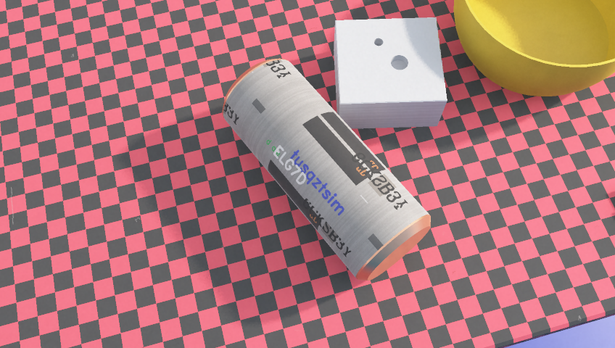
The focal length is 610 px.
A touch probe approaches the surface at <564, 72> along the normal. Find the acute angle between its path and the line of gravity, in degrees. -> 89
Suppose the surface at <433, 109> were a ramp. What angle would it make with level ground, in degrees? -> 90
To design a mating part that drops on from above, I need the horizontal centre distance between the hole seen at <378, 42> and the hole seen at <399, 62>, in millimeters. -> 19
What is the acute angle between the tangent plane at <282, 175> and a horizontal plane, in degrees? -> 67
